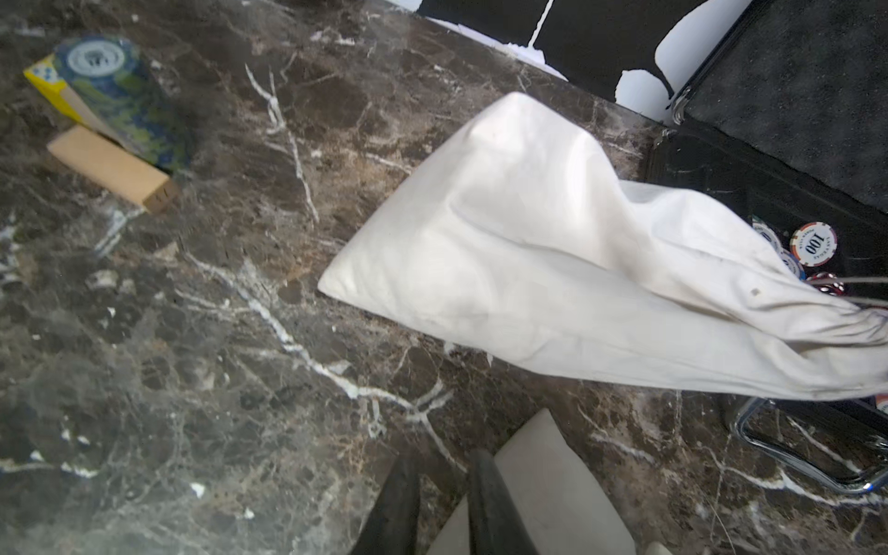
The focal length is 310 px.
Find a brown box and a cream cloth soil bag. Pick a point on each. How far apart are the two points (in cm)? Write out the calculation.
Brown box: at (88, 153), depth: about 20.9 cm
Cream cloth soil bag: at (559, 267), depth: about 14.7 cm
Offset across the image: about 30.3 cm
Depth offset = 20.9 - 14.7 = 6.2 cm
Total distance = sqrt(offset across the image^2 + depth offset^2) = sqrt(30.3^2 + 6.2^2) = 30.9 cm
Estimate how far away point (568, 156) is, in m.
0.18
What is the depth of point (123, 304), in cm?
19.2
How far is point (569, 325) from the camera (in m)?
0.15
